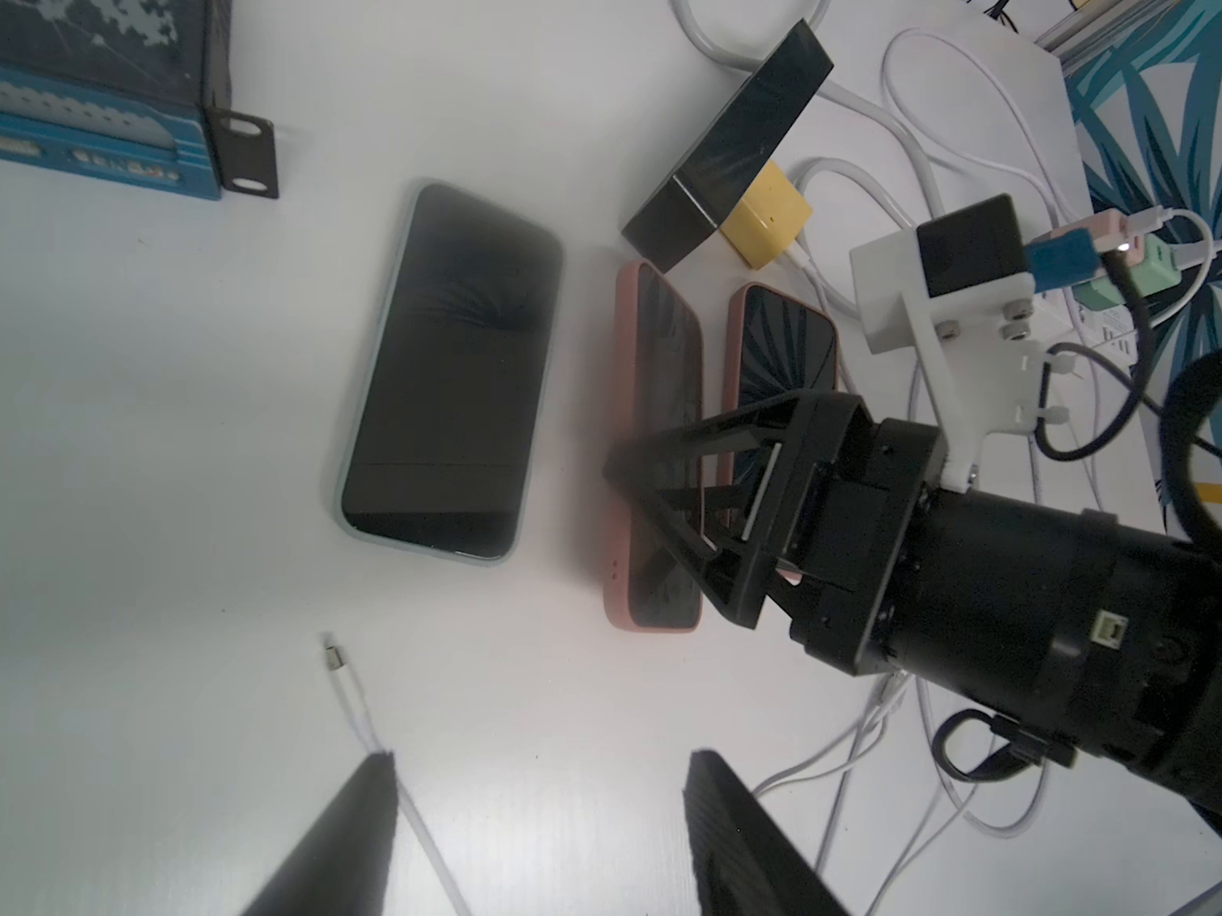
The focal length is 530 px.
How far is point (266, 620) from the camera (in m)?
0.187
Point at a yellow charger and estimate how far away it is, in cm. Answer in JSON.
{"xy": [766, 215], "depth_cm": 28.5}
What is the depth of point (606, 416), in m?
0.256
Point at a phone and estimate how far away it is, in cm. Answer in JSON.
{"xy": [448, 370], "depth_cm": 21.8}
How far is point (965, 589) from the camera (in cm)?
14.4
